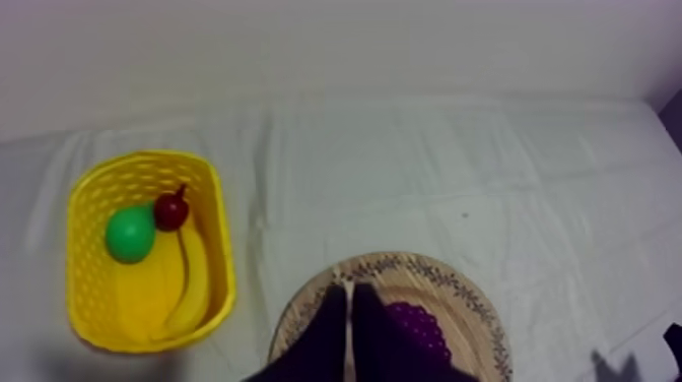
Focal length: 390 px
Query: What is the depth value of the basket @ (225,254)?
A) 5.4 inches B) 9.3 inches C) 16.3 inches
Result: C
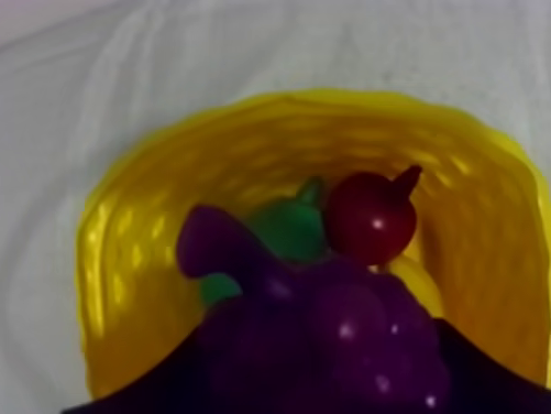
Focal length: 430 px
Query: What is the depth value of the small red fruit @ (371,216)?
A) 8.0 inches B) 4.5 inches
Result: A
